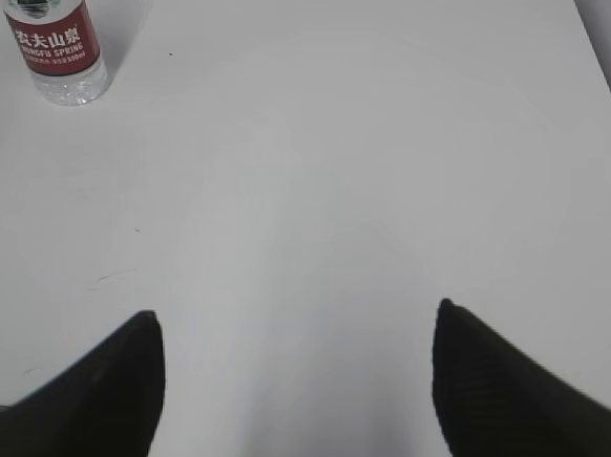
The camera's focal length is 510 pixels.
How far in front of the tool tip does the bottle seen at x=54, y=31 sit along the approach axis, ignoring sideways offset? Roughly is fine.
That'd be 13 in.
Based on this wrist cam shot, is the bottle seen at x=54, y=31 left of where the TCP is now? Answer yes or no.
Yes.
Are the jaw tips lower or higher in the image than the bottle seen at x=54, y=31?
In the image, the jaw tips appear lower than the bottle seen at x=54, y=31.
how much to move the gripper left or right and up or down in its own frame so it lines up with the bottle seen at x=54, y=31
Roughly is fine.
Move 7 in left and 2 in up.
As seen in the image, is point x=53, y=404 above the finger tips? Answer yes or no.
No.
